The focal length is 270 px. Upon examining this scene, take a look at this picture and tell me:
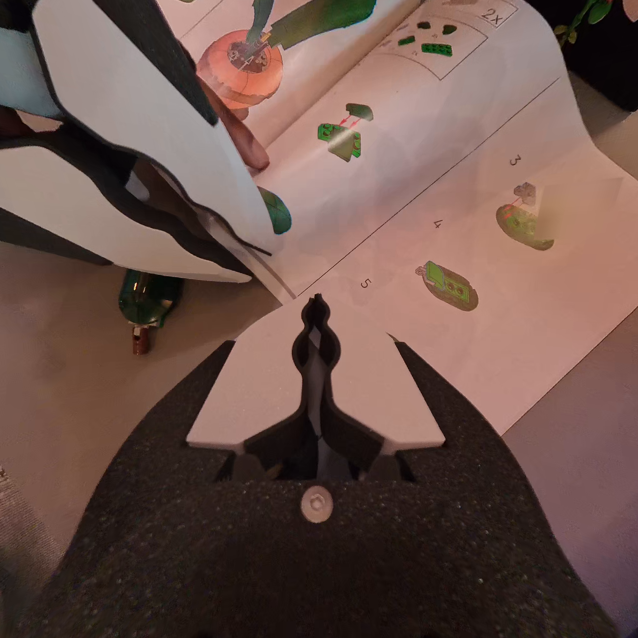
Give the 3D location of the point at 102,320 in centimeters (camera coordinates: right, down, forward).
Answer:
(-12.6, 0.1, 15.6)

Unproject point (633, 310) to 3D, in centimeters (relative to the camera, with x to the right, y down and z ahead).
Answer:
(15.6, -0.4, 13.2)

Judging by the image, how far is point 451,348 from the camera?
13.8 cm

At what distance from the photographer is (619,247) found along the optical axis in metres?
0.135

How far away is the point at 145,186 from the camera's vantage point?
161mm

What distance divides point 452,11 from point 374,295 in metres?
0.154

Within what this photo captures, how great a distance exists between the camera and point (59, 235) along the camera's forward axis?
9.4cm

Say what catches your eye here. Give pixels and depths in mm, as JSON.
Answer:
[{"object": "booklet", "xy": [449, 172], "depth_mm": 145}]

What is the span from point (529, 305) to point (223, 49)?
225 mm

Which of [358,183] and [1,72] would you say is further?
[358,183]

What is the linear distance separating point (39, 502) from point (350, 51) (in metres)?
0.305

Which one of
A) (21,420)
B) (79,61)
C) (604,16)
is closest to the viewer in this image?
(79,61)

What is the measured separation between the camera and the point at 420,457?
0.061 meters

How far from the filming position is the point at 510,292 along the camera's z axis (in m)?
0.138

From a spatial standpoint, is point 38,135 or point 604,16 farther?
point 604,16

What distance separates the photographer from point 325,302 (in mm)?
117

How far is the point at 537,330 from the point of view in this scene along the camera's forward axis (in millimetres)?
135

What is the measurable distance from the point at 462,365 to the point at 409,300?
4.2cm
